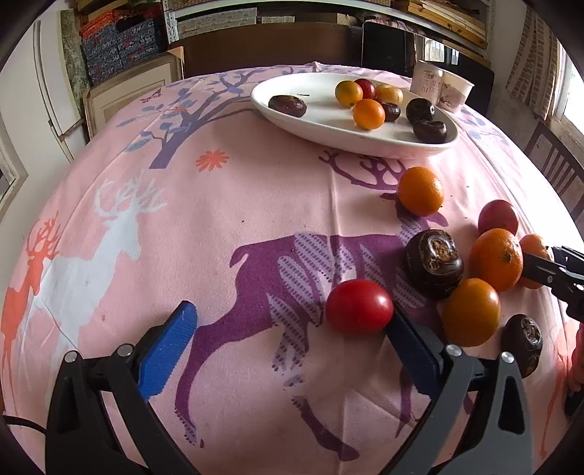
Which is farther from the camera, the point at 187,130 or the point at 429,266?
the point at 187,130

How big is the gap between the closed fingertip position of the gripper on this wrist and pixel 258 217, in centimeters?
5.8

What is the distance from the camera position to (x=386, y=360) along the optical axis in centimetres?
9.6

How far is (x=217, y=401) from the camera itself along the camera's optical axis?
0.277 ft

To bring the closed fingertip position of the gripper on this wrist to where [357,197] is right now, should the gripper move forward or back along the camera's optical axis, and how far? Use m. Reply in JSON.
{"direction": "forward", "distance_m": 0.030}

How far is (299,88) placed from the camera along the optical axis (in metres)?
0.284

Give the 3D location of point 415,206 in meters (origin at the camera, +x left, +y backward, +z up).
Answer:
(-0.088, -0.138, 0.024)

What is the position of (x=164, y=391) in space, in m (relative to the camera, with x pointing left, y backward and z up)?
(0.065, -0.084, -0.079)

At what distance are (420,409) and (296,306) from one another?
3.64 inches

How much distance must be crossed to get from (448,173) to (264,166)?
0.625ft

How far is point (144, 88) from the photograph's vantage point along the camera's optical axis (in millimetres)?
743

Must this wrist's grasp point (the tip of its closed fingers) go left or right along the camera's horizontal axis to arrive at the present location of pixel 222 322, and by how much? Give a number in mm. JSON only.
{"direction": "left", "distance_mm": 35}

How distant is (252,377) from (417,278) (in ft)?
0.338

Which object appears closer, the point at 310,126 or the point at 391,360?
the point at 391,360

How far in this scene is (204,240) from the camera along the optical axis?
13.9 centimetres

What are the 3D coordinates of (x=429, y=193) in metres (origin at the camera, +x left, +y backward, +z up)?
(-0.095, -0.129, 0.032)

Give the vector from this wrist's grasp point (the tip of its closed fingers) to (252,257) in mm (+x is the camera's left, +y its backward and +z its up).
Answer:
(22, -2, 25)

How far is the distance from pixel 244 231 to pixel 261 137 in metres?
0.118

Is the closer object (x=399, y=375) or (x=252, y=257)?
(x=399, y=375)

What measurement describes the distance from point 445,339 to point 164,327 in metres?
0.148

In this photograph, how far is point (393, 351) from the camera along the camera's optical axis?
98 mm

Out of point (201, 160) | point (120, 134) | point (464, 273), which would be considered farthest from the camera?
point (120, 134)

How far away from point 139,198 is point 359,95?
0.908 ft

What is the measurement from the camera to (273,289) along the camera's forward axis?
0.397 ft

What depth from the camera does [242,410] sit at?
8.3 cm

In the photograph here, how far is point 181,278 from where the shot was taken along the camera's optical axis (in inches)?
4.86

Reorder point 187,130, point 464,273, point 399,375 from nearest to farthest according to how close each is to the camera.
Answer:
point 399,375
point 464,273
point 187,130
